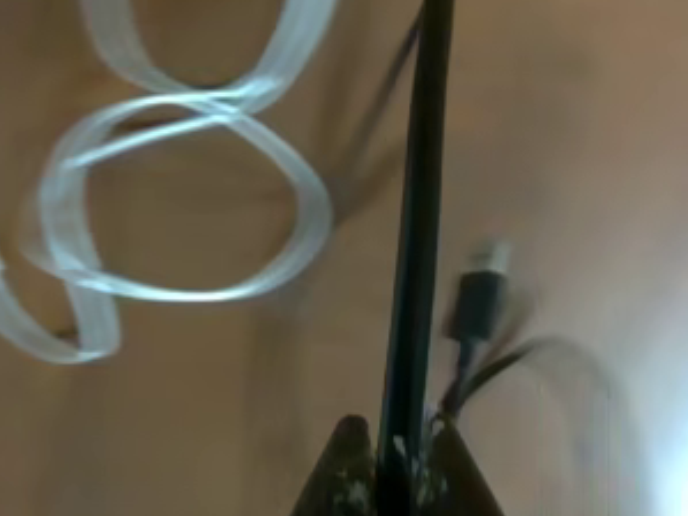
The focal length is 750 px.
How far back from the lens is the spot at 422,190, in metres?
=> 0.302m from the camera.
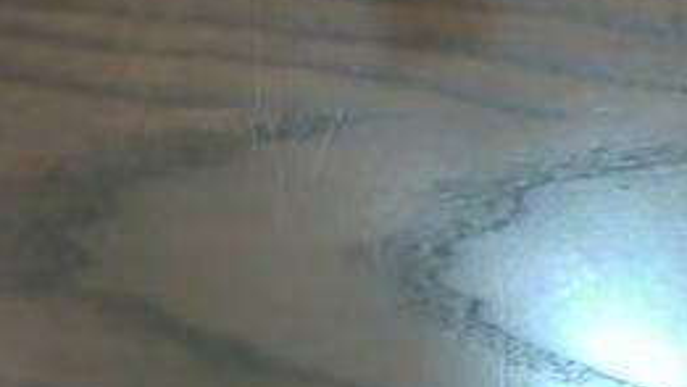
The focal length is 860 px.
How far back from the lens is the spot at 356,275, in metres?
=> 0.196m from the camera.
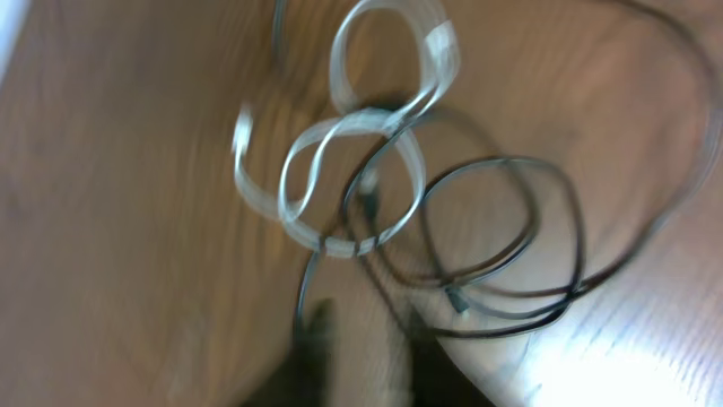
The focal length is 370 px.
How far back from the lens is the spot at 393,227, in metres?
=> 0.307m from the camera.
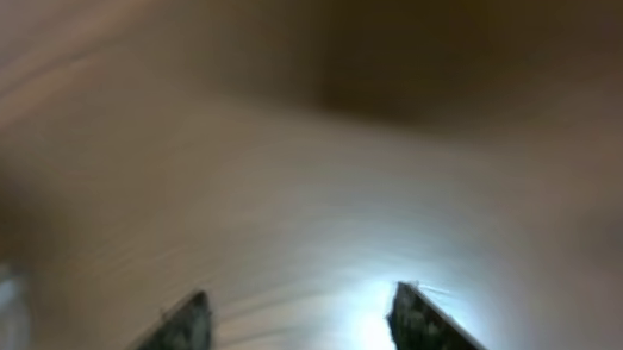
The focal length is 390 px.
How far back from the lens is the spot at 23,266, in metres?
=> 0.227m from the camera.
